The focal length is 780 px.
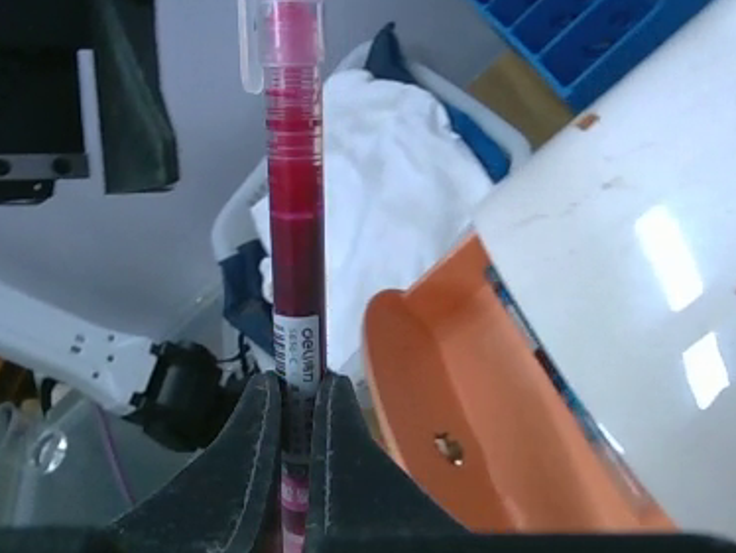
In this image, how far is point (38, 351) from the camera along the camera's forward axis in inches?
24.48

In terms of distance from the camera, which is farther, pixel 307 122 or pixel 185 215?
pixel 185 215

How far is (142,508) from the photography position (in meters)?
0.083

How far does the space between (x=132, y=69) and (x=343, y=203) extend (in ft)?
1.481

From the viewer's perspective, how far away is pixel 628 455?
22.0 centimetres

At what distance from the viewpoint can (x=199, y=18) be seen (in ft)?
2.490

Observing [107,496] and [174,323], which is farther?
[174,323]

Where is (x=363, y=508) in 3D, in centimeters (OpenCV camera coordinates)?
(-0.1, 2.5, 8.2)

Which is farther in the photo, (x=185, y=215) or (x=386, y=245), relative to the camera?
(x=185, y=215)

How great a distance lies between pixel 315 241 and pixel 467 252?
0.801ft

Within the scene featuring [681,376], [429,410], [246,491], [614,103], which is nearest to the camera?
[246,491]

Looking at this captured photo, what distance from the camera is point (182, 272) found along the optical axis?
0.980m

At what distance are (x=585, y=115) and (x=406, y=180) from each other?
293 mm

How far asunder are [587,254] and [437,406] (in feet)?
0.356

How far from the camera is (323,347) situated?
0.139 metres

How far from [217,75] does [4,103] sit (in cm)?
58.0

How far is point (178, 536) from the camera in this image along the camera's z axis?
7.3 centimetres

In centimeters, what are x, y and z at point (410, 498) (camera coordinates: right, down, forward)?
(0.5, 2.5, 8.5)

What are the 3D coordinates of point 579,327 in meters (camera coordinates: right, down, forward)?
(0.065, 0.016, 0.239)

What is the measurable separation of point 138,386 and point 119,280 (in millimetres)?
345

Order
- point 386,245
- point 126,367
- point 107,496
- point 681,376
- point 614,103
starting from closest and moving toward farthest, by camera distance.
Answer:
point 681,376, point 614,103, point 386,245, point 126,367, point 107,496

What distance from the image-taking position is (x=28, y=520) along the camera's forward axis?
3.398 ft

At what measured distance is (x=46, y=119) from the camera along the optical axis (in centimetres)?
25.4
